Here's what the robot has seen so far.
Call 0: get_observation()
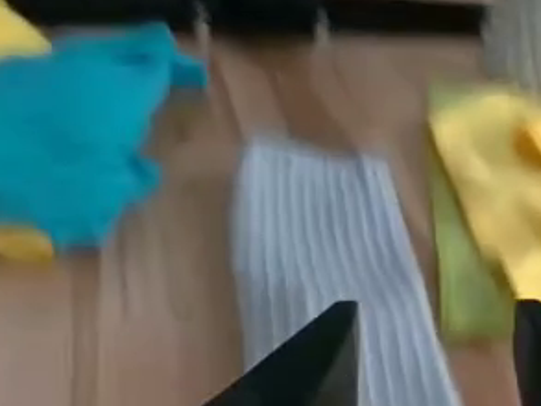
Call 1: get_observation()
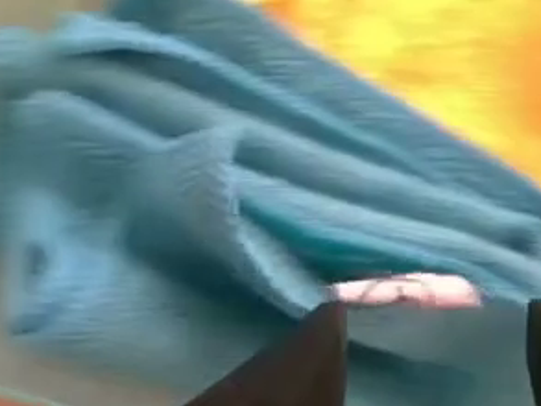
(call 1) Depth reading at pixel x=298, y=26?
142 mm

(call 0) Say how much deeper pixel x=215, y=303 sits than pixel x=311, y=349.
209 mm

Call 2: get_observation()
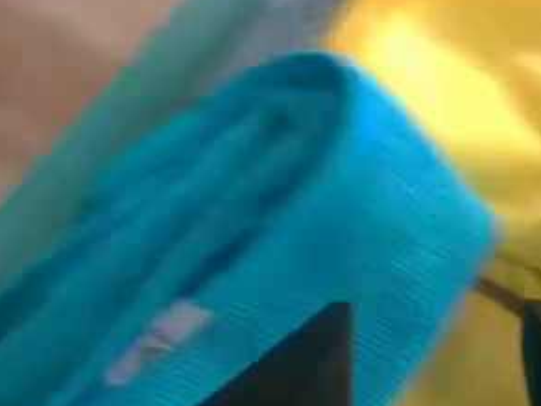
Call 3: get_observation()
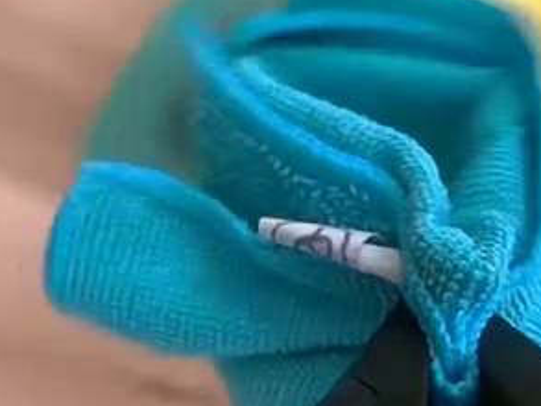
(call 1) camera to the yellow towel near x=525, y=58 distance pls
151 mm

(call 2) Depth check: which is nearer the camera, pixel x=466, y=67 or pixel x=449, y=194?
Pixel x=449, y=194

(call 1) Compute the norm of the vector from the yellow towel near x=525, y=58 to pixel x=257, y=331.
99 mm

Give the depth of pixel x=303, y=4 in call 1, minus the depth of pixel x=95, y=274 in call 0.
-163 mm

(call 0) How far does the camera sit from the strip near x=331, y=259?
319 mm

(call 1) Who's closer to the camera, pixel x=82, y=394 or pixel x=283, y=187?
Pixel x=283, y=187

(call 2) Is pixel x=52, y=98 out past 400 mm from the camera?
Nope

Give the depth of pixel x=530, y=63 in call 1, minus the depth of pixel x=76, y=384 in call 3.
-80 mm

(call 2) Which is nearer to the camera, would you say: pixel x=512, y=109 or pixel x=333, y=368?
Pixel x=333, y=368

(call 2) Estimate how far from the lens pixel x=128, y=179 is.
183 mm

